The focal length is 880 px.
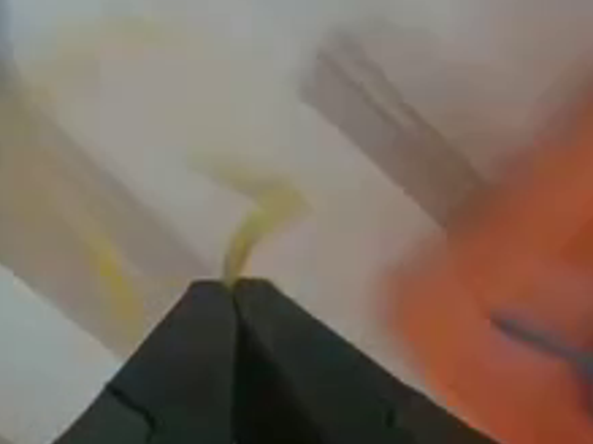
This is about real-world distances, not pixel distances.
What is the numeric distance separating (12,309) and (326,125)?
0.102 metres

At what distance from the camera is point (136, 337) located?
245 mm

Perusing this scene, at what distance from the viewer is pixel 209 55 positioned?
0.241 meters

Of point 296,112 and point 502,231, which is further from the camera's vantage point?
point 502,231

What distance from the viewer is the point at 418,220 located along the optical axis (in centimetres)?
27.0

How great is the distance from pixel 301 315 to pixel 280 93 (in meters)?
0.159

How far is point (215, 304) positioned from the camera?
0.322 feet

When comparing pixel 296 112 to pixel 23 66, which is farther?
pixel 296 112

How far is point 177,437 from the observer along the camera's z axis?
6.7cm

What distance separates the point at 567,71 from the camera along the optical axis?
28.0 centimetres

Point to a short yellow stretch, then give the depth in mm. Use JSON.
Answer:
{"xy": [250, 228], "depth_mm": 252}

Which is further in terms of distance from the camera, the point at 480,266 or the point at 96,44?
the point at 480,266

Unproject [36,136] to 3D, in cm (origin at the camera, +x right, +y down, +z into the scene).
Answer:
(-7.0, -2.3, 22.7)

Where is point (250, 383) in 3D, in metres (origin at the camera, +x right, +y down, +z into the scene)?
(-0.005, 0.016, 0.089)

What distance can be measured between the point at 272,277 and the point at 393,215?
4.1cm

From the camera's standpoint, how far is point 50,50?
225 millimetres

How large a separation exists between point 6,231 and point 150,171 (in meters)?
0.042

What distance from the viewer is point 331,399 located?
0.251 ft
